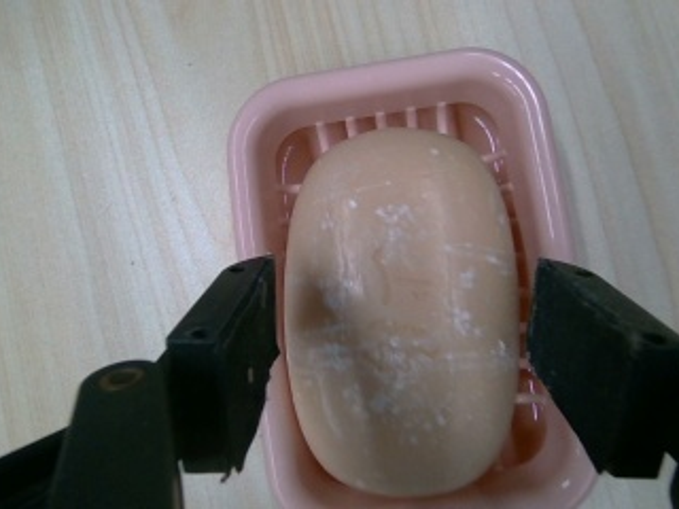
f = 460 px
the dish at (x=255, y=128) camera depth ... 124 mm
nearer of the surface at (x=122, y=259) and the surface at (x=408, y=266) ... The surface at (x=408, y=266)
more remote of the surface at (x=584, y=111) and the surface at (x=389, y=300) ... The surface at (x=584, y=111)
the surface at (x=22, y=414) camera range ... 161 mm
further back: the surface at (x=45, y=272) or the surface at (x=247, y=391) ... The surface at (x=45, y=272)
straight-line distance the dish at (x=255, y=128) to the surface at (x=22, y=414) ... 129 mm
